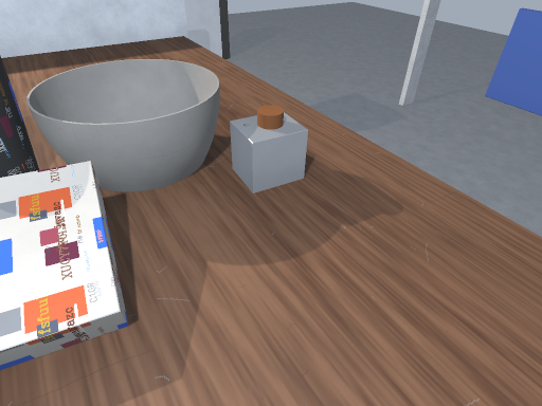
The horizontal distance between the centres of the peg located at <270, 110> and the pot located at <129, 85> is 15.1 centimeters.
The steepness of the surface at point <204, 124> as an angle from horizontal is 82 deg.
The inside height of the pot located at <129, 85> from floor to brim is 8.2 centimeters.
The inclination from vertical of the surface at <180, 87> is 10 deg.
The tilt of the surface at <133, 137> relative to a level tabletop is 85 deg.
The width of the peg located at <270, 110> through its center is 2.7 centimeters.
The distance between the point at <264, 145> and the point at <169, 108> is 19.4 centimeters.
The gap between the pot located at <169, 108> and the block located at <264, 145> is 1.7 centimeters.
